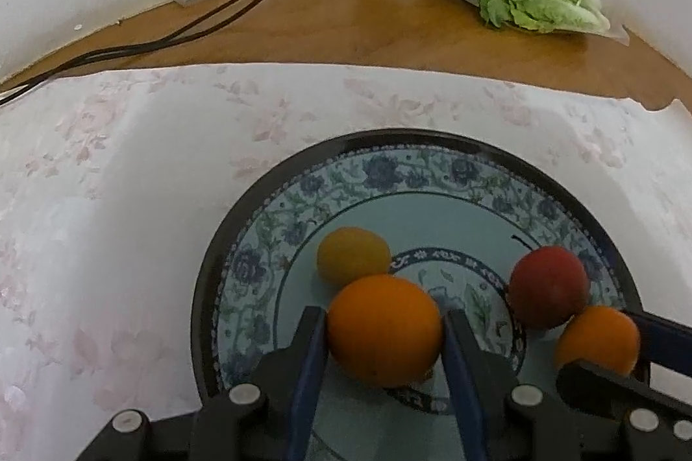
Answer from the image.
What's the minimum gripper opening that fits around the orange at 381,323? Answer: 3.3 cm
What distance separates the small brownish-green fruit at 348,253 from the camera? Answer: 13.8 cm
